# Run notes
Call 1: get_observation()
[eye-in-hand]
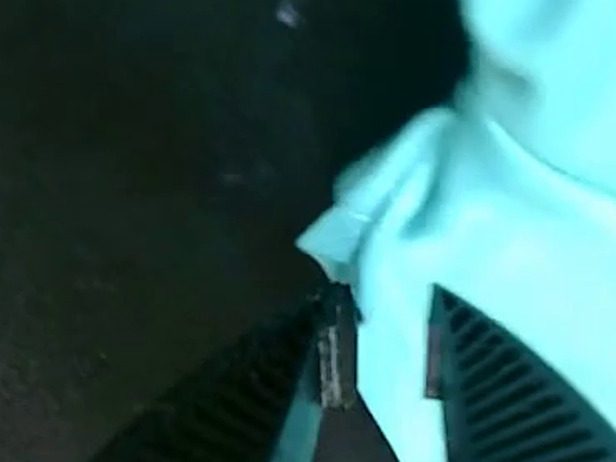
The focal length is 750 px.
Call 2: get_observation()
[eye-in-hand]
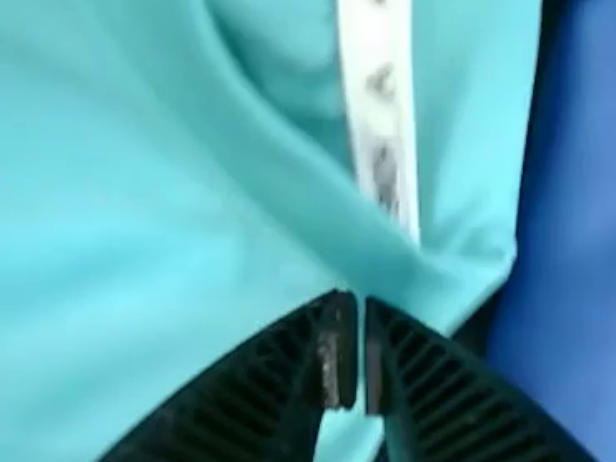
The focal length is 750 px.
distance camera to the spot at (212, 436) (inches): 4
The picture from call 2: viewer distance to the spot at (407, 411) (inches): 4
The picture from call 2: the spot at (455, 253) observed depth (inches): 6
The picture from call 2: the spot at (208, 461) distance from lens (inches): 4
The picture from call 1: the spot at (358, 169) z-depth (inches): 6
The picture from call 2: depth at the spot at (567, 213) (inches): 6
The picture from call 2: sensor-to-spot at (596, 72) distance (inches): 5
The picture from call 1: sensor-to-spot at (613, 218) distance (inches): 5
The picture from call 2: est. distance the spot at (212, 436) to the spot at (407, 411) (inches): 1
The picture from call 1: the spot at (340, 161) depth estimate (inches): 6
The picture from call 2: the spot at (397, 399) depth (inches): 4
